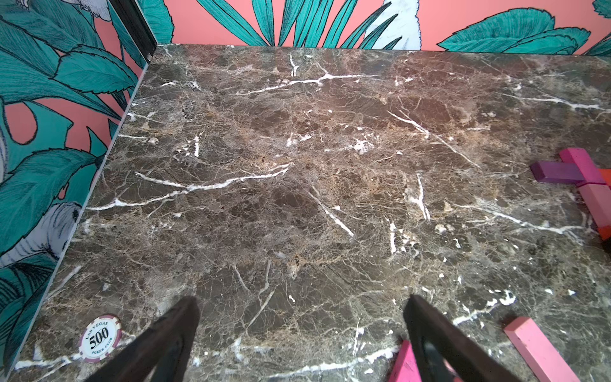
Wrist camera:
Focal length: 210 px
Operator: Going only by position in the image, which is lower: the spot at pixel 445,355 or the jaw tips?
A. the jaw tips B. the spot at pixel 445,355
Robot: B
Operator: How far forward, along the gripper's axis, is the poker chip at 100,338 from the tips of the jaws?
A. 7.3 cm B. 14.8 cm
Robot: A
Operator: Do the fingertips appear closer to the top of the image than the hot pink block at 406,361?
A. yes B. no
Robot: A
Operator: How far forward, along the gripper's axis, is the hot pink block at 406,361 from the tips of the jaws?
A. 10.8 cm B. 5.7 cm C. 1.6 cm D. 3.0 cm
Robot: B
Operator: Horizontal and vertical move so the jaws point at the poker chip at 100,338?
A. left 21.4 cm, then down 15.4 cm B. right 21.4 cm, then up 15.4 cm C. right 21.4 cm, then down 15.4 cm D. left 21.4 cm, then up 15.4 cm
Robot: A
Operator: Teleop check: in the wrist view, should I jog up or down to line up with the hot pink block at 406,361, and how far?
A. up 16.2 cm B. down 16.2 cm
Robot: B
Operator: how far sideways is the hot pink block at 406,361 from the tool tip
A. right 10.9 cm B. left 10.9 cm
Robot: A
